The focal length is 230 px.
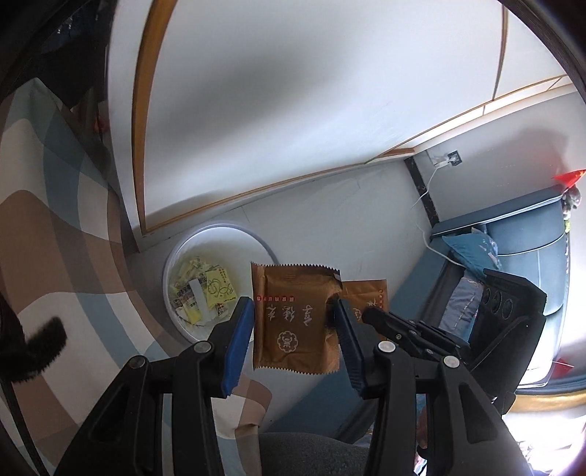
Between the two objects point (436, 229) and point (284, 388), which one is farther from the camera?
point (436, 229)

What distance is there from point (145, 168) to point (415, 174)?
5.124ft

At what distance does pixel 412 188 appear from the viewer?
131.6 centimetres

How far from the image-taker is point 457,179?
110.0 centimetres

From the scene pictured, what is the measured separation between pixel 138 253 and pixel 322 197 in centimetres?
61.9

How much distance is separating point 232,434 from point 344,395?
40.9cm

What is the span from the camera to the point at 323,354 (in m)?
0.115

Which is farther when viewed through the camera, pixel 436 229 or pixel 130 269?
pixel 436 229

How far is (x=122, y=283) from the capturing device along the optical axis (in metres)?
0.196

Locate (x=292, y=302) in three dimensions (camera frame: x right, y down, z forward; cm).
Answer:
(0.0, 2.9, 12.3)

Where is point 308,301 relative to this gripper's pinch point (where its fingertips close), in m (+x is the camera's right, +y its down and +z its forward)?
(0.009, -0.006, -0.008)

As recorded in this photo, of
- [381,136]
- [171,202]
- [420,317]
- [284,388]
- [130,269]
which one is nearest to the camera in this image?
[171,202]

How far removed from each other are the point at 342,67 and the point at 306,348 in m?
0.219

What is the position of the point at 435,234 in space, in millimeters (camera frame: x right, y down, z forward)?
(900, -94, 1213)

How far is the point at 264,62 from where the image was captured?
112mm

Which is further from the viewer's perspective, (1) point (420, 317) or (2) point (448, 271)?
(2) point (448, 271)

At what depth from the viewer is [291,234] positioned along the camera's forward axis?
26.91 inches

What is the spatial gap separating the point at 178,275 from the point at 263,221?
0.290 metres

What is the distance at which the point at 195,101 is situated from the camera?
0.123 m

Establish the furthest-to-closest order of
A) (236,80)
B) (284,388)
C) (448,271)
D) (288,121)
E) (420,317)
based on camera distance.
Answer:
(448,271)
(420,317)
(284,388)
(288,121)
(236,80)

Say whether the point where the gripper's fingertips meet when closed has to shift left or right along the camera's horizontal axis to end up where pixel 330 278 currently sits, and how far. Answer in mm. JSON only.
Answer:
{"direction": "right", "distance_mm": 22}

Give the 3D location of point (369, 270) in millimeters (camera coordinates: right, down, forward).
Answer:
(310, 83, 867)

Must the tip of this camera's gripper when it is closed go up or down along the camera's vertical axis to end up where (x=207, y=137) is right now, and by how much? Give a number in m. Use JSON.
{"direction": "up", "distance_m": 0.141}

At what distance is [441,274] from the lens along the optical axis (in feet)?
2.602

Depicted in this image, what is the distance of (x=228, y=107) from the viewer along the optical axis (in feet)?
0.499

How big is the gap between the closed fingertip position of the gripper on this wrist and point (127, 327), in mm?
153

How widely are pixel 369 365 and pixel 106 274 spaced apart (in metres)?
0.228
